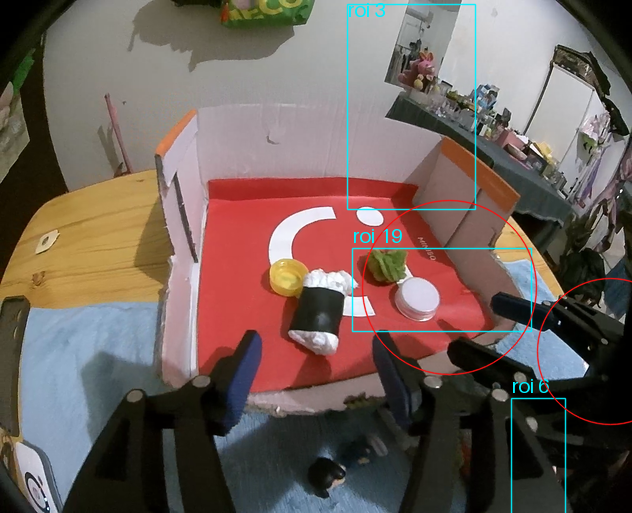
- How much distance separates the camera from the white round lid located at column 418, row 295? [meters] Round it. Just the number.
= 0.19
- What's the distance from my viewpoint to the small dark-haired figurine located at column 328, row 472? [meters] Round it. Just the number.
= 0.10
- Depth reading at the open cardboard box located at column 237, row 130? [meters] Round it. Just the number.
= 0.19
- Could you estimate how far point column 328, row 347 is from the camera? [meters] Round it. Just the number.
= 0.14
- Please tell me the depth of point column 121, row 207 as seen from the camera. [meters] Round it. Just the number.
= 0.23
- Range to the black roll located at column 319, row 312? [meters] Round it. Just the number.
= 0.16
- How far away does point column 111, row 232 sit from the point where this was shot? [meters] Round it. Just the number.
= 0.20
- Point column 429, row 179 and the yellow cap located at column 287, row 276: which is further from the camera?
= point column 429, row 179
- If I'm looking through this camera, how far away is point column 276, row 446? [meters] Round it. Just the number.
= 0.12
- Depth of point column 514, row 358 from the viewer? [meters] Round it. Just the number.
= 0.18
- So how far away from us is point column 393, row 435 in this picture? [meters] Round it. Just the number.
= 0.13
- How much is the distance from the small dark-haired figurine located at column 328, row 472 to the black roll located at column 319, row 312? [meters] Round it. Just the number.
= 0.10
